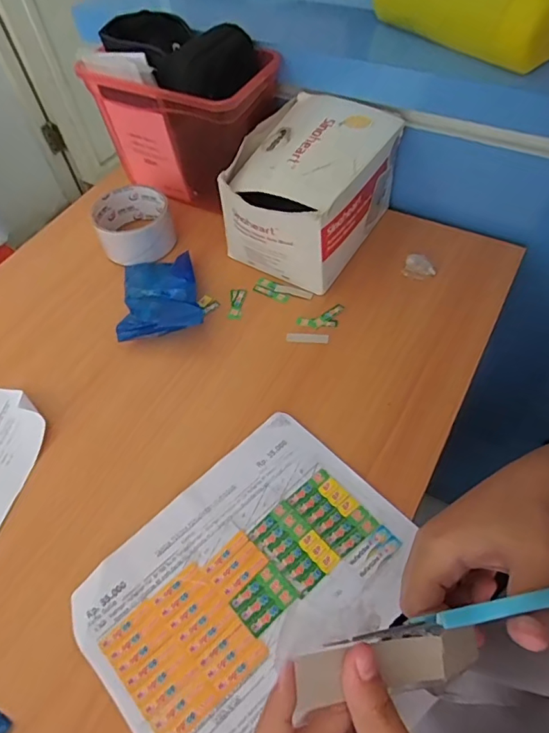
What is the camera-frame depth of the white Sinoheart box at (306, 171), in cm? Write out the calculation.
Edge pixels: (346, 98), (269, 275)
True size across the view: about 19.3 cm
Size in pixels = sqrt((346 - 269)^2 + (275 - 98)^2) = 193 px
Focal length: about 490 px
Distance from the camera = focal length * true size / size in pixels = 490 * 19.3 / 193 = 49.0 cm
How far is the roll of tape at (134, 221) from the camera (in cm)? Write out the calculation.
Edge pixels: (124, 186), (144, 263)
True size across the view: about 8.5 cm
Size in pixels = sqrt((144 - 124)^2 + (263 - 186)^2) = 80 px
Distance from the camera = focal length * true size / size in pixels = 490 * 8.5 / 80 = 52.1 cm
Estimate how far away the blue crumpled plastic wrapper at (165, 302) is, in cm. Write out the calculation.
Edge pixels: (115, 333), (203, 310)
True size across the view: about 8.8 cm
Size in pixels = sqrt((203 - 115)^2 + (333 - 310)^2) = 91 px
Distance from the camera = focal length * true size / size in pixels = 490 * 8.8 / 91 = 47.4 cm
